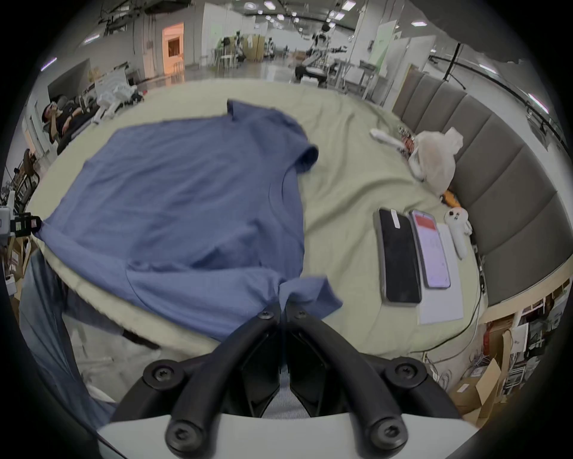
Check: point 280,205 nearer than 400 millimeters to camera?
Yep.
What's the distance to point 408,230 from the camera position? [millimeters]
251 millimeters from the camera.
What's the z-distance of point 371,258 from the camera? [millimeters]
That's 220 millimeters.
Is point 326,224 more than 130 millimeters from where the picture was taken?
Yep.
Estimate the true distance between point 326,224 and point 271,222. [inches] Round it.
roughly 3 inches
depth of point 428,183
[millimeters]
That's 354 millimeters.
